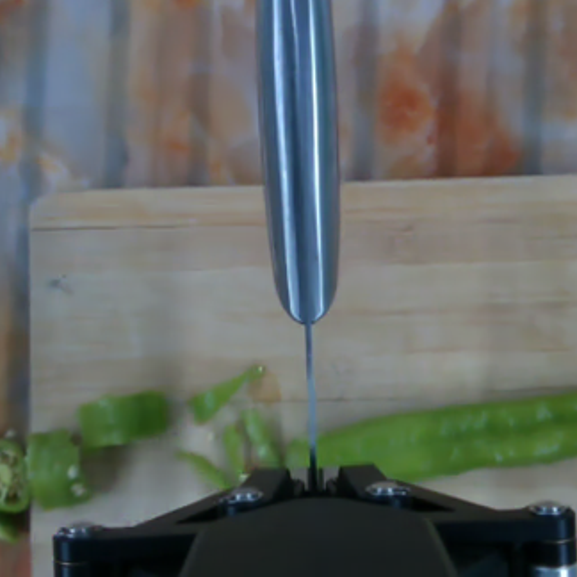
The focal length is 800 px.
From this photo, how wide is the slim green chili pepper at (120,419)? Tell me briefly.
Edge to edge, the slim green chili pepper at (120,419) spans 2cm.
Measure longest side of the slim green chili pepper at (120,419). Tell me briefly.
The real-world length of the slim green chili pepper at (120,419) comes to approximately 4cm.
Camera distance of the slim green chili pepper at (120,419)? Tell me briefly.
From the lens, the slim green chili pepper at (120,419) is about 35cm away.
